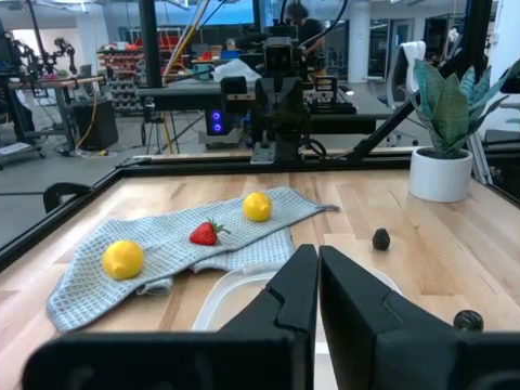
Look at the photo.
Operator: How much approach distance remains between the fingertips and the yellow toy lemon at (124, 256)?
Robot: about 24 cm
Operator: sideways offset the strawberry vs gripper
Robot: left by 12 cm
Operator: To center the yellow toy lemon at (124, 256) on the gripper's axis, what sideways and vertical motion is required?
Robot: left by 19 cm, down by 14 cm
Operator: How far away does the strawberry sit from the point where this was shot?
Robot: about 46 cm
